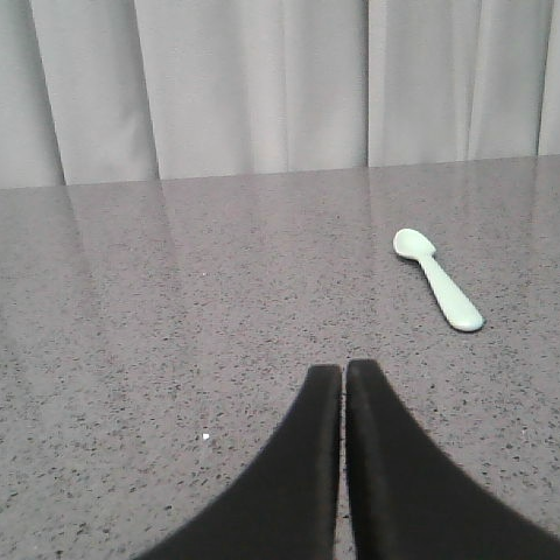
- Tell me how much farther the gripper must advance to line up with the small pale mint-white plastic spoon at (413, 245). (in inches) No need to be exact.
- about 14 in
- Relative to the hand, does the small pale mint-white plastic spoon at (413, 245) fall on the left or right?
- right
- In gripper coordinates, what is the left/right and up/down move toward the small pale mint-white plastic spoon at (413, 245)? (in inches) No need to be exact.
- right by 3 in and down by 4 in
